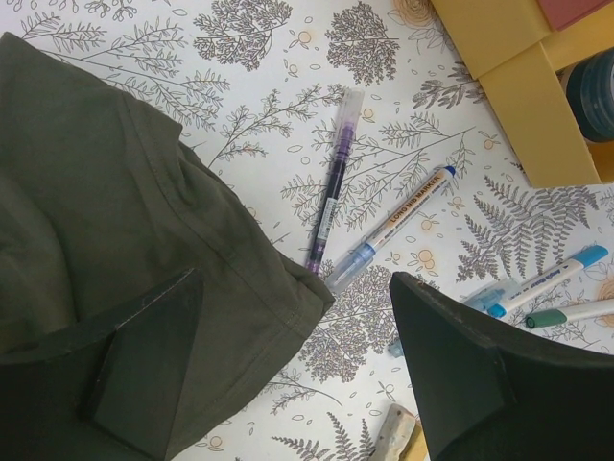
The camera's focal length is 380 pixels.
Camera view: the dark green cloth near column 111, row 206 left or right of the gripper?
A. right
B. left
B
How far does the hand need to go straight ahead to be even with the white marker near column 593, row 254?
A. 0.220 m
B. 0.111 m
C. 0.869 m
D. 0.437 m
B
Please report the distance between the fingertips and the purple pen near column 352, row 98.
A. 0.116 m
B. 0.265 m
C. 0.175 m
C
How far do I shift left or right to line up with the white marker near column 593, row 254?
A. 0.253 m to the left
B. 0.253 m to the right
B
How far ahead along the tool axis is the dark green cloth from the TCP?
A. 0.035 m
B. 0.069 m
B
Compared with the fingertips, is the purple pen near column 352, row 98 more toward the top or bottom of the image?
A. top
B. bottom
A
